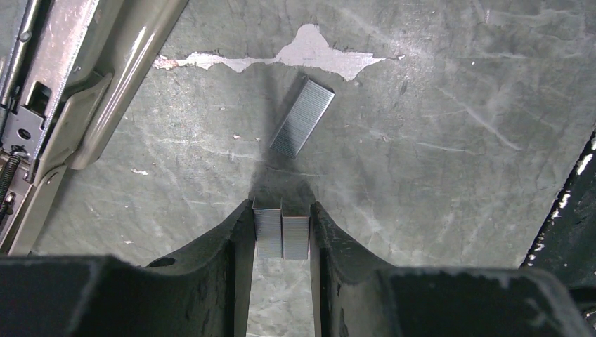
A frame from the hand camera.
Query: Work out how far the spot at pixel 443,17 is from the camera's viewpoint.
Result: Somewhere near 11.0 centimeters.
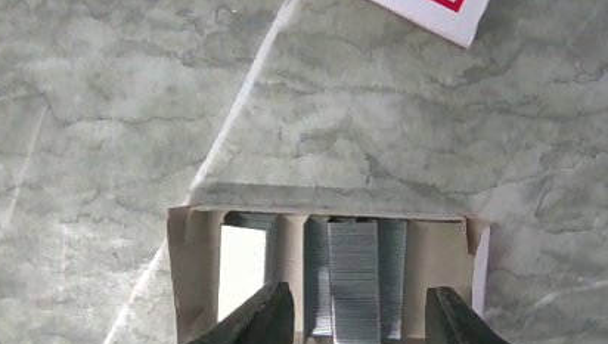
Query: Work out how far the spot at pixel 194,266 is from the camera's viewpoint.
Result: Somewhere near 17.3 centimeters.
